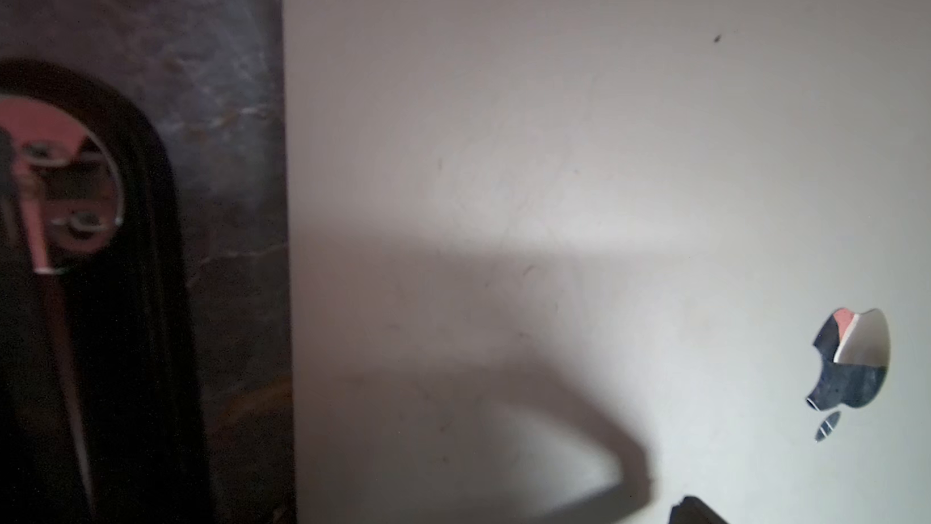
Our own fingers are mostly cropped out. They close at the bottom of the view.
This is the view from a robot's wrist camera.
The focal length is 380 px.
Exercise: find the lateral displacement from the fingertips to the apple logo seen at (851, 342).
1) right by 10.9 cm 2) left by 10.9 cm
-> 1
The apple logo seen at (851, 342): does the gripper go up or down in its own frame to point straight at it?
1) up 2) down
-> 1
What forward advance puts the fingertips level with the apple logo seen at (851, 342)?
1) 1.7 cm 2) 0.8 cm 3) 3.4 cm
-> 3
